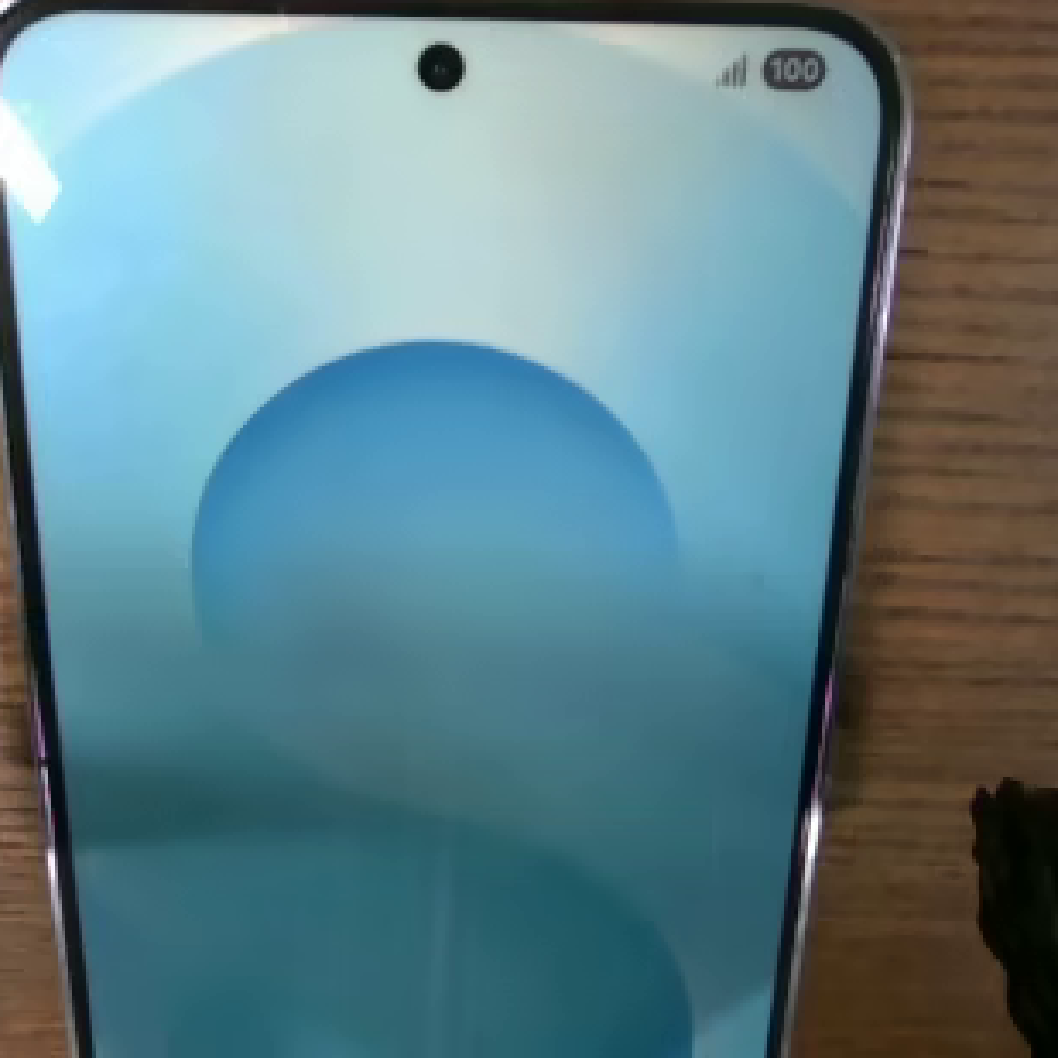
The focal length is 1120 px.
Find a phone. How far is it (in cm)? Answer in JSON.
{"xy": [439, 251], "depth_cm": 8.6}
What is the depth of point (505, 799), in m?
0.100
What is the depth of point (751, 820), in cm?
10.3
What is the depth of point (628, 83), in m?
0.082
